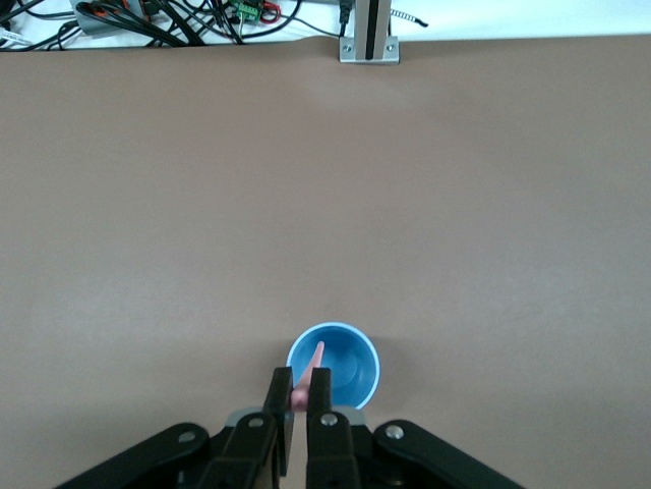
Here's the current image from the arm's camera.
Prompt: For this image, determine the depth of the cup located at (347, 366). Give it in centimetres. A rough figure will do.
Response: about 39 centimetres

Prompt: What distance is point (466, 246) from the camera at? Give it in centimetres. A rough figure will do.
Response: about 46 centimetres

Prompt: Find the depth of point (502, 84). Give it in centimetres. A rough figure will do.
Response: about 52 centimetres

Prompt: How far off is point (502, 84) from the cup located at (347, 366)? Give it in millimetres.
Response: about 413 millimetres

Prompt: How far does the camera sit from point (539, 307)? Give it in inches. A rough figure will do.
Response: about 17 inches

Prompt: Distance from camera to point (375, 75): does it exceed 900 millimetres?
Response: no

